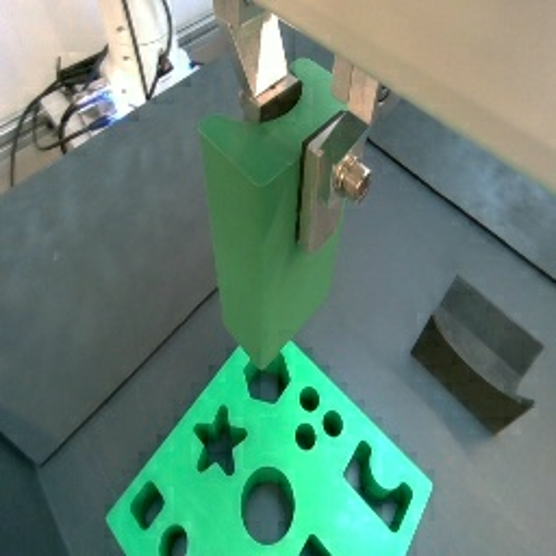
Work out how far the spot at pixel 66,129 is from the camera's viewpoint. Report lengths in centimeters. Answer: Maybe 72.8 cm.
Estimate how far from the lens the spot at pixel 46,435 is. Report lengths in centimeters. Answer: The spot at pixel 46,435 sits about 38.8 cm away.
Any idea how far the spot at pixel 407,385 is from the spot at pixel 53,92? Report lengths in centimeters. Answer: 86.6 cm
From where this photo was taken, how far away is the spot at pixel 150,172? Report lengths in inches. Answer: Maybe 24.0 in.
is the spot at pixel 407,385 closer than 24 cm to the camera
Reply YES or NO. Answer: NO.
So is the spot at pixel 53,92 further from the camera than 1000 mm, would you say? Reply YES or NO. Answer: NO.
